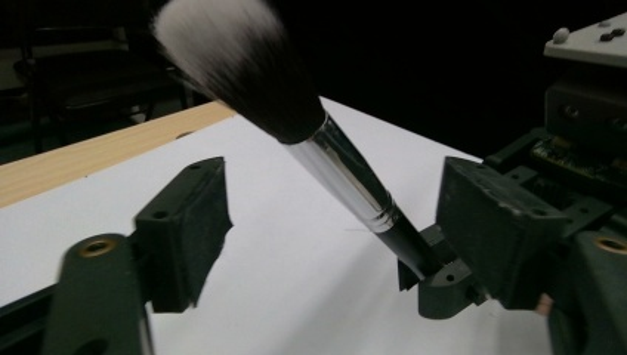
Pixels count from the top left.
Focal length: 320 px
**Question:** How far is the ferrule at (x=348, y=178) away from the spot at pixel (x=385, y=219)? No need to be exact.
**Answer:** approx. 24mm

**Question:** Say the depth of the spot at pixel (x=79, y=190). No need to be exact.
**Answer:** approx. 302mm

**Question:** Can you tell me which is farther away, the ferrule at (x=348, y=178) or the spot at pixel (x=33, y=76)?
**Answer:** the spot at pixel (x=33, y=76)

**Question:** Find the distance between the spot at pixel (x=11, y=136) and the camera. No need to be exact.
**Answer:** approx. 1407mm

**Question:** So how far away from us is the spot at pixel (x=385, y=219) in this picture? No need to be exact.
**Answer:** approx. 101mm

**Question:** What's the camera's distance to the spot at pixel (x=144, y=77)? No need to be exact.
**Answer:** approx. 1121mm

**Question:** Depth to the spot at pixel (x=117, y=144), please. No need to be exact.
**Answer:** approx. 411mm

